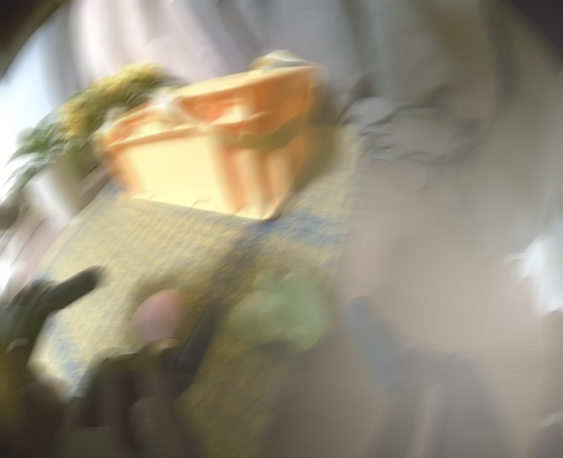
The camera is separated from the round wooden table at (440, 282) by 164 millimetres.
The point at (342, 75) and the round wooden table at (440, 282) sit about 305 millimetres from each other.
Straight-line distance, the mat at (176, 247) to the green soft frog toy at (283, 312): 154 millimetres.
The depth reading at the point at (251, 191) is 209 millimetres.
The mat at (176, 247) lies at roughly 217 millimetres from the camera.
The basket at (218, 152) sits 166 millimetres from the camera.
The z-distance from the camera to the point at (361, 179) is 276 millimetres.
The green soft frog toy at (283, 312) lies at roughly 124 millimetres from the camera.
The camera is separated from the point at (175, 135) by 178 millimetres.
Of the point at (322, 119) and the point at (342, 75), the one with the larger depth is the point at (322, 119).
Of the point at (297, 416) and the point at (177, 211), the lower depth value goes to the point at (297, 416).
